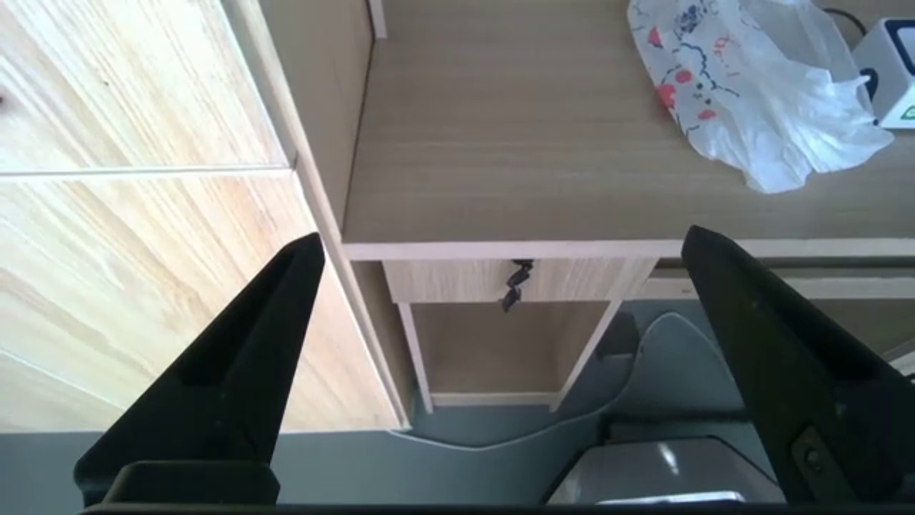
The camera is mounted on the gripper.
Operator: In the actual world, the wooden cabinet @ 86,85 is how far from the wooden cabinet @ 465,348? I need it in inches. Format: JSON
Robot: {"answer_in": 32.9}
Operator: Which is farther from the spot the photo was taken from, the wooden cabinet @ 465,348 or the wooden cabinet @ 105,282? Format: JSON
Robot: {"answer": "wooden cabinet @ 465,348"}
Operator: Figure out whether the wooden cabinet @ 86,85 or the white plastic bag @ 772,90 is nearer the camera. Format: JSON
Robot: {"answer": "wooden cabinet"}
